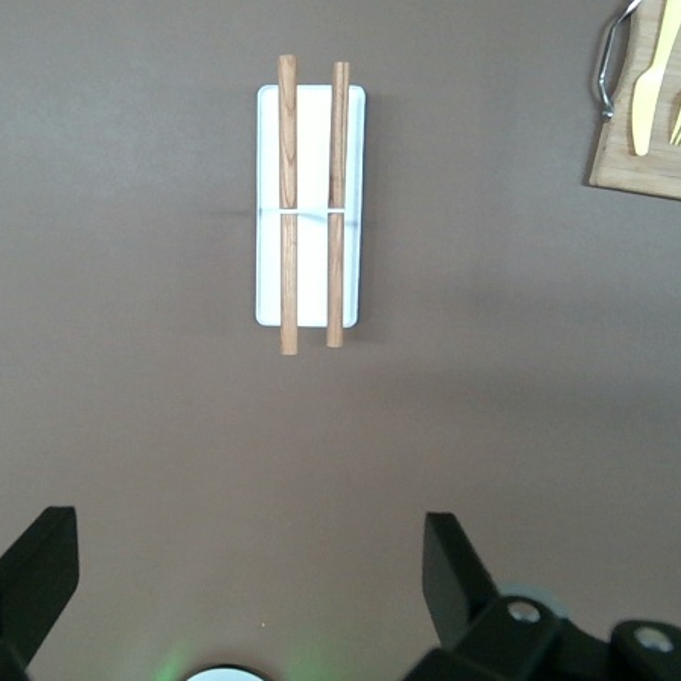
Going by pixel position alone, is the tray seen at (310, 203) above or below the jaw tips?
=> above
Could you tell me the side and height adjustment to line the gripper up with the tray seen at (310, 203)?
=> right by 30 mm, up by 138 mm
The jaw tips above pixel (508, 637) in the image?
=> yes
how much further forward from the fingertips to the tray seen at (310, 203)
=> 389 mm
